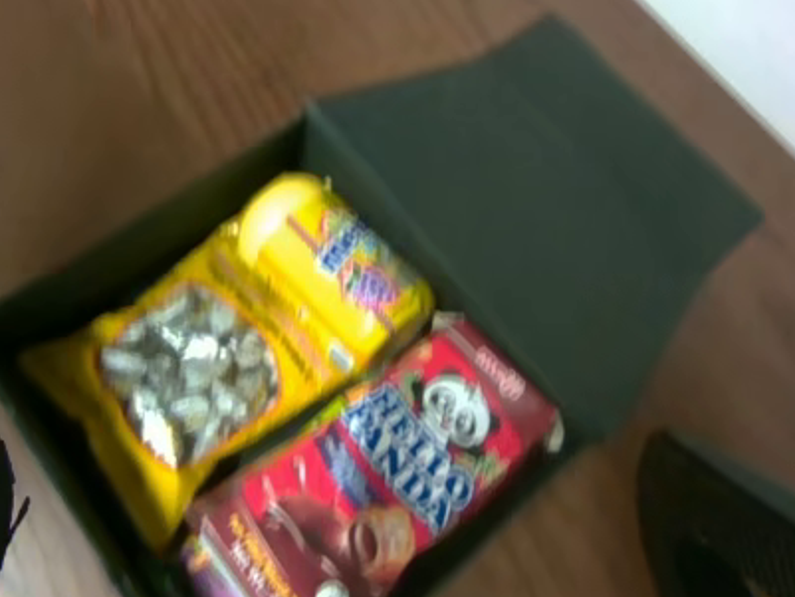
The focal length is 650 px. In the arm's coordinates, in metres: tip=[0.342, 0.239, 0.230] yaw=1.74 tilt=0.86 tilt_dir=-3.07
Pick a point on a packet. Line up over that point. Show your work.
Packet: pixel (314, 528)
Where the gripper would land: (266, 516)
Gap right in the image ~ 0.018 m
Gap up in the image ~ -0.004 m
Image right, in the arm's axes = (cos(yaw), sin(yaw)) = (cos(1.74), sin(1.74)) = (-0.168, 0.986)
Image up, in the arm's axes = (-sin(yaw), cos(yaw)) = (-0.986, -0.168)
Move = gap right * image right + gap up * image up = 0.018 * (-0.168, 0.986) + (-0.004) * (-0.986, -0.168) = (0.001, 0.018) m
New position = tip + move = (0.342, 0.239) + (0.001, 0.018) = (0.343, 0.257) m
Distance to move = sqrt(0.001**2 + 0.018**2) = 0.018 m
Already lined up (within 0.02 m)? 0.018 < 0.02, so yes
